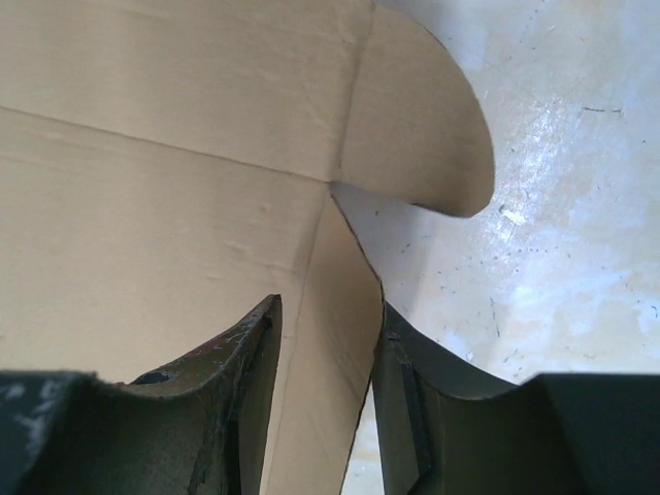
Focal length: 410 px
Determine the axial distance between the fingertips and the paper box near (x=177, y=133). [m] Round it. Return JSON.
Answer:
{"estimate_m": 0.06}
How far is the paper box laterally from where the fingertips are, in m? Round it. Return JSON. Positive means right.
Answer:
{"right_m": -0.06}
